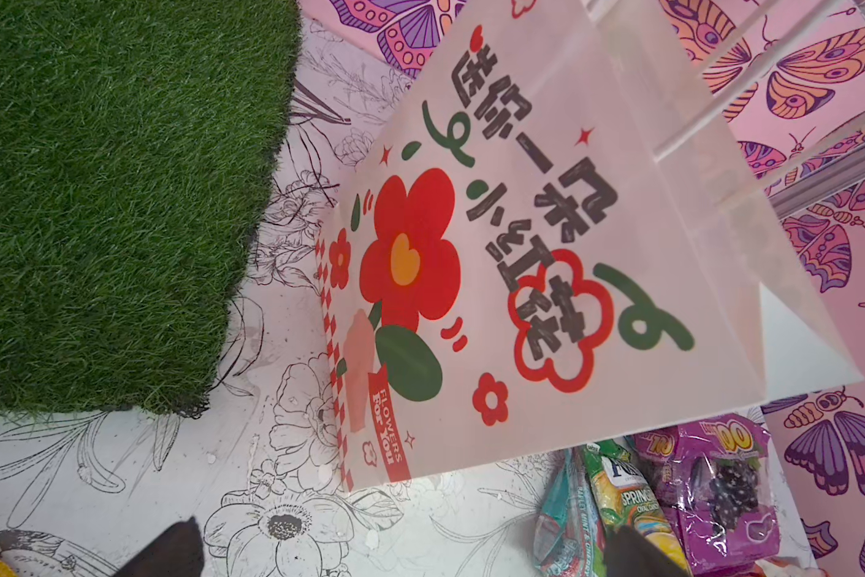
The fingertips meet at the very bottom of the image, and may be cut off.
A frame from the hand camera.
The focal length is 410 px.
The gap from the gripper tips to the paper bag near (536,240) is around 12.0cm.
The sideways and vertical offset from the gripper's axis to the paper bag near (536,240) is 5.4cm right and 3.7cm up.
